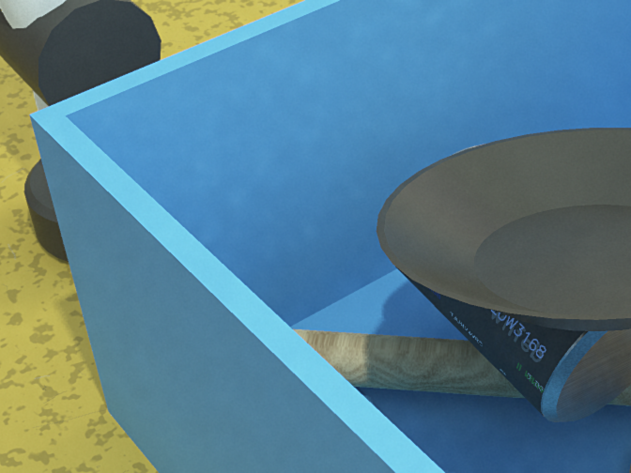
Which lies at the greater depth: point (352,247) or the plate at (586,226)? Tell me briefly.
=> Point (352,247), I'd say.
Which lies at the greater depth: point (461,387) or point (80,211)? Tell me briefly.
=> Point (461,387), I'd say.
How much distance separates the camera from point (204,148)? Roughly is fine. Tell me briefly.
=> Approximately 56 centimeters.
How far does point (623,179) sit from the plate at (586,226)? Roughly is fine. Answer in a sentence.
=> The distance is about 4 centimeters.
